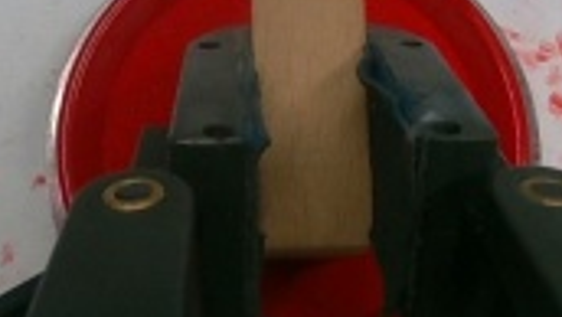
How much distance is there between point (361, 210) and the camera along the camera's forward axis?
0.326 ft

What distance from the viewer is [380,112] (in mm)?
94

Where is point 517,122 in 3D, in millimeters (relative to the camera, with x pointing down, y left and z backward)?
(-6, -38, -116)

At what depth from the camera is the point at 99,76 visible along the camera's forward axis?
0.381 ft

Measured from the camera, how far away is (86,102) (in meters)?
0.115

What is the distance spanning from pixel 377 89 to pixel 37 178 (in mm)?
66

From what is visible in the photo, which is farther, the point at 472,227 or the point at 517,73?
the point at 517,73

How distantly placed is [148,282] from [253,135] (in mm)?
24

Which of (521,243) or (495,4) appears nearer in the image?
(521,243)

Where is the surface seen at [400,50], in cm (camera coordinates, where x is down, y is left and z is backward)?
(-1.5, -1.6, -9.8)

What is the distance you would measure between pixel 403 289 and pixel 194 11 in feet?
0.202

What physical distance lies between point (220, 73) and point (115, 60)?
0.100ft

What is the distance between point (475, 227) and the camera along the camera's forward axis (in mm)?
83

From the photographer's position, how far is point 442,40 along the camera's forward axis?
121 mm

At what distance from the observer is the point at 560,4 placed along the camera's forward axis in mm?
137

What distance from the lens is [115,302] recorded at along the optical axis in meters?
0.062

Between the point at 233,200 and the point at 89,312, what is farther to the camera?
the point at 233,200

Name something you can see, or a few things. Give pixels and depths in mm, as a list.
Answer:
- wooden block [308,112]: 100 mm
- red paint dish [132,50]: 119 mm
